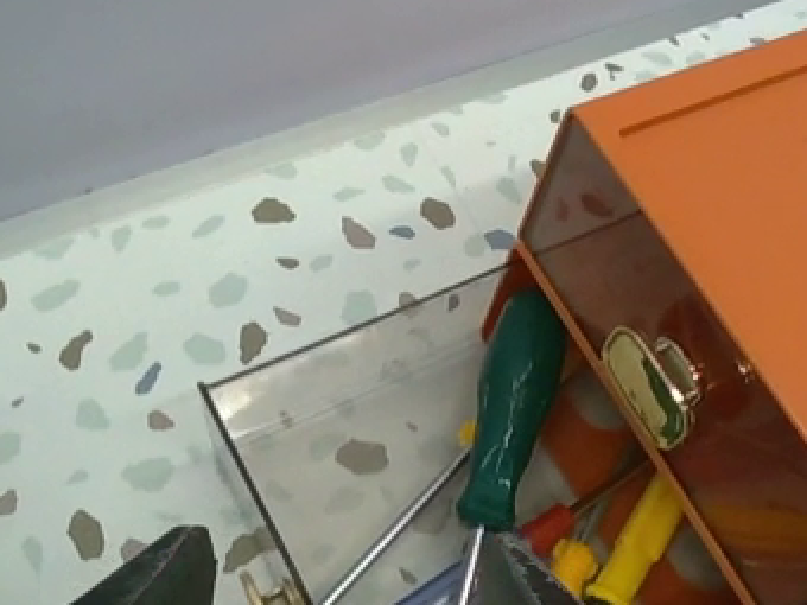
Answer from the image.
Suppose the long green screwdriver seen at 525,354 gets flicked horizontally so it leaves the picture as soon as possible. Does it go left or right?
=> right
If this photo were rotated 90 degrees clockwise, would the long green screwdriver seen at 525,354 end up nearer the bottom or top?
=> bottom
As a diptych made by cutting this image in two, which panel shows the yellow handle seen at 646,535, left or right?
=> right
